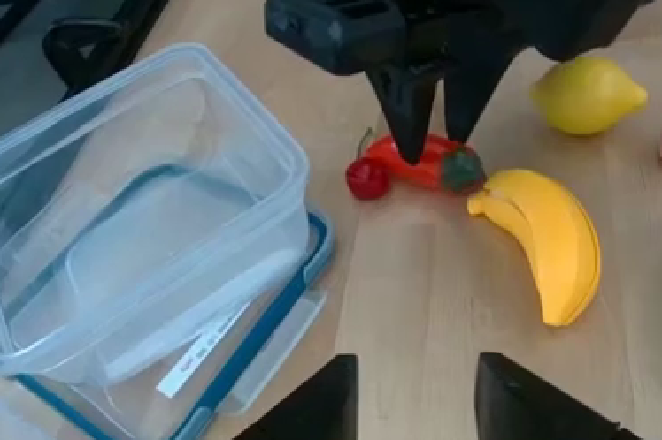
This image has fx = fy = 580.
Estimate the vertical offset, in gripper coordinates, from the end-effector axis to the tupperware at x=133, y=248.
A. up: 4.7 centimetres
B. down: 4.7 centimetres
B
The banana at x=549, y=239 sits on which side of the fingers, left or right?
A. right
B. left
A
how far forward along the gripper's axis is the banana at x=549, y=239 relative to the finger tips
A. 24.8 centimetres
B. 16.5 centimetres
B
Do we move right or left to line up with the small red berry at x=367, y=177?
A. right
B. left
B
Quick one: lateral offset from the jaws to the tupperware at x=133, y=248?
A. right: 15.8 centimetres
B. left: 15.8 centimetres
B
